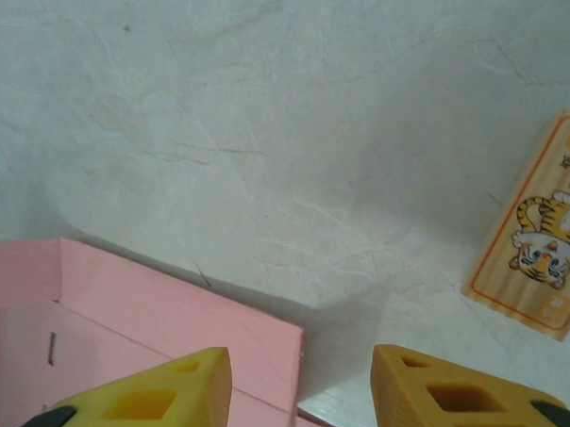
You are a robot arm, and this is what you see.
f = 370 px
> I need to line up with the tiger-print card @ (548,250). How far sideways?
7.0 centimeters right.
> How far in the gripper's pointing direction does the tiger-print card @ (548,250) lie beyond the fingertips?
2.2 centimeters.
> how far is the tiger-print card @ (548,250) off the gripper line vertically in the hand cam
2.1 centimeters up.
